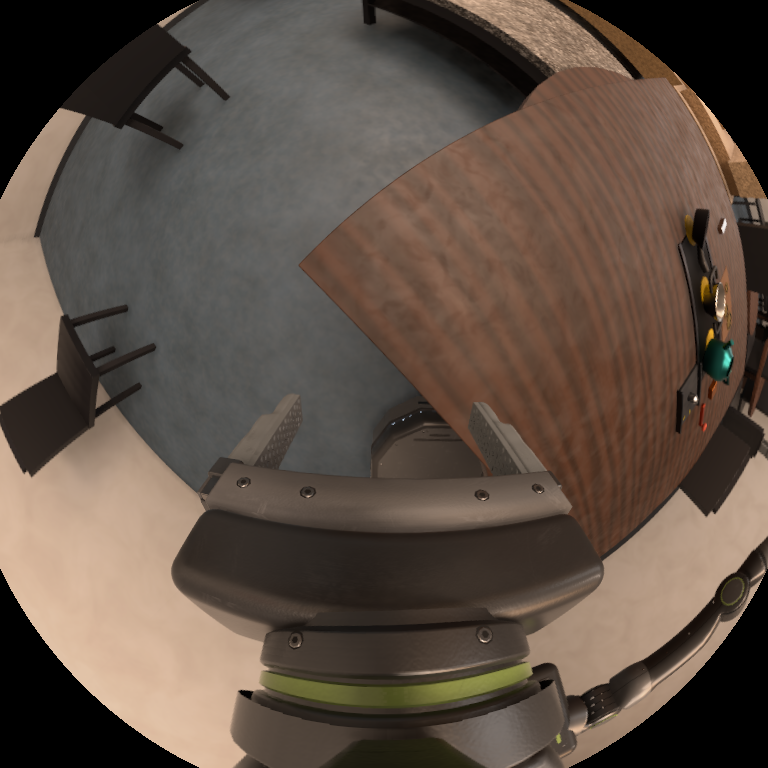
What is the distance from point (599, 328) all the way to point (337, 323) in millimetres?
932

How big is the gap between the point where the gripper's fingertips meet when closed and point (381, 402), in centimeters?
101.7

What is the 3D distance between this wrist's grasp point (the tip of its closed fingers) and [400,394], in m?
1.003

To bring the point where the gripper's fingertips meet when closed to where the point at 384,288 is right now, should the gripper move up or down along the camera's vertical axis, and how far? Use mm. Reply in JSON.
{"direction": "up", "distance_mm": 126}

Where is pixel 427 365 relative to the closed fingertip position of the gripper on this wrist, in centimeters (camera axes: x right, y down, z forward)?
(5.1, -4.1, 14.7)

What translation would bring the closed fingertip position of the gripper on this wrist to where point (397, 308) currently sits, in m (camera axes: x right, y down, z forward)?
(0.013, -0.104, 0.122)

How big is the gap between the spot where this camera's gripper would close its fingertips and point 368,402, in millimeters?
1019

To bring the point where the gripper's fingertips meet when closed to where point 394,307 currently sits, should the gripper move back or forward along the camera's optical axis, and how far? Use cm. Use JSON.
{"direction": "forward", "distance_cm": 12.1}

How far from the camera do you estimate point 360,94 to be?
61.8 cm

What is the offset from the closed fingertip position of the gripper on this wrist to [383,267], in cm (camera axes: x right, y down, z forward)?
(-0.2, -14.8, 10.4)

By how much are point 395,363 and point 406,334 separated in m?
0.038

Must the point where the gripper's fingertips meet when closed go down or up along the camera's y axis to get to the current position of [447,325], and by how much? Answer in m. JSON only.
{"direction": "up", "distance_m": 0.087}

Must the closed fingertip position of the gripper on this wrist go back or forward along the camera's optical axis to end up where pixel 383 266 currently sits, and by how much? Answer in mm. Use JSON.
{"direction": "forward", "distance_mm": 104}

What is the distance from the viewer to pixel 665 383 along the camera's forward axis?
321 mm

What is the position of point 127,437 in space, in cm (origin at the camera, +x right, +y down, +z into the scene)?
(-188.7, 39.4, 118.4)

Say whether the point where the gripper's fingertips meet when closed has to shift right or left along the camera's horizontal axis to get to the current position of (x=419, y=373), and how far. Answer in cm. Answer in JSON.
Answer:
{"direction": "right", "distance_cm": 4.2}

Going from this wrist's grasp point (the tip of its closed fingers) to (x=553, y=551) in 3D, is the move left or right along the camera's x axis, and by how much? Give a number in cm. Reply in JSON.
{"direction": "right", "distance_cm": 4.0}

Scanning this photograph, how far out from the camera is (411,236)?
253 mm

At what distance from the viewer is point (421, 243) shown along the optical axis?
256 mm

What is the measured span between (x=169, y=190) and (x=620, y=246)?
177.2 centimetres
